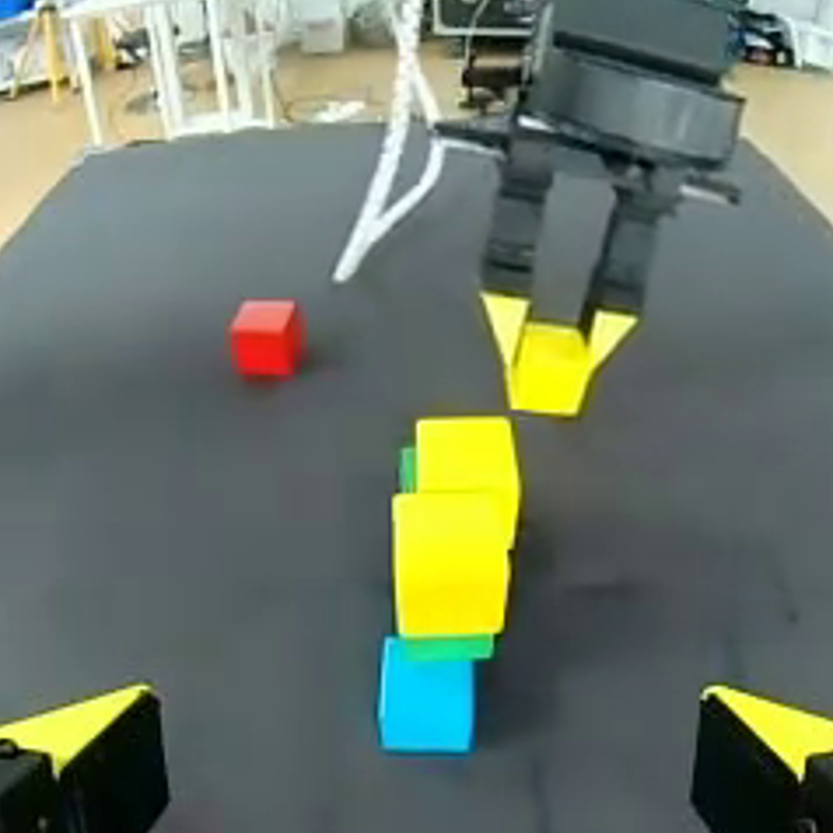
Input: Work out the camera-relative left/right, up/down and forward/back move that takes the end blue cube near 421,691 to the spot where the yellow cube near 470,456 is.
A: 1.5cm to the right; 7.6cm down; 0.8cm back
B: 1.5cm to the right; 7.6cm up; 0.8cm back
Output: B
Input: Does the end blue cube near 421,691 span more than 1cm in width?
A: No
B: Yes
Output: B
